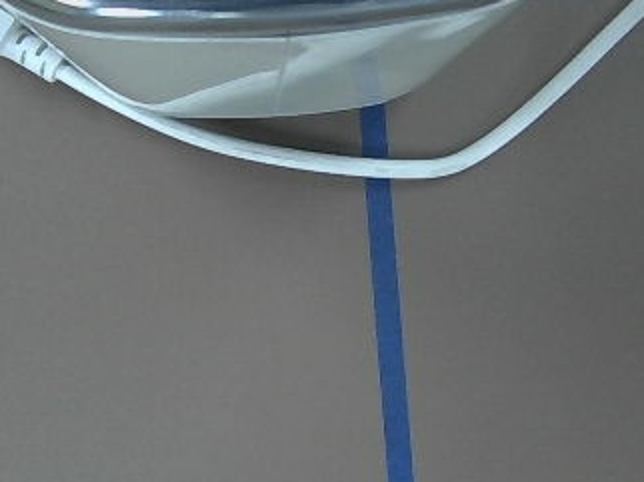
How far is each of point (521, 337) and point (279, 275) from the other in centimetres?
9.9

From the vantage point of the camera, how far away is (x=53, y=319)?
0.363 m

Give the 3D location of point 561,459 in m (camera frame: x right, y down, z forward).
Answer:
(0.094, 0.085, 0.377)

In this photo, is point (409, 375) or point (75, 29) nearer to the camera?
point (75, 29)

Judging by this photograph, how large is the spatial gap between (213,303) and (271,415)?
0.050m

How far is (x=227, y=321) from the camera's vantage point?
367 mm

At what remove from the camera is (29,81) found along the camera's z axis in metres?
0.360

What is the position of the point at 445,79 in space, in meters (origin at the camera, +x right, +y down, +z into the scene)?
(0.049, -0.065, 0.371)

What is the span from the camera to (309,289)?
1.211 ft

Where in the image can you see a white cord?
[489,137]

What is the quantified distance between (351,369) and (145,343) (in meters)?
0.082

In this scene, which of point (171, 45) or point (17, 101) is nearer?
point (171, 45)

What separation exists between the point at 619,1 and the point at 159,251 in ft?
0.685

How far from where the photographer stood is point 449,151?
37.1 cm

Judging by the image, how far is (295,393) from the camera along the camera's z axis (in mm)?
369

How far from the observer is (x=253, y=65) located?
8.88 inches

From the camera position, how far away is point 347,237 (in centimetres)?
37.0
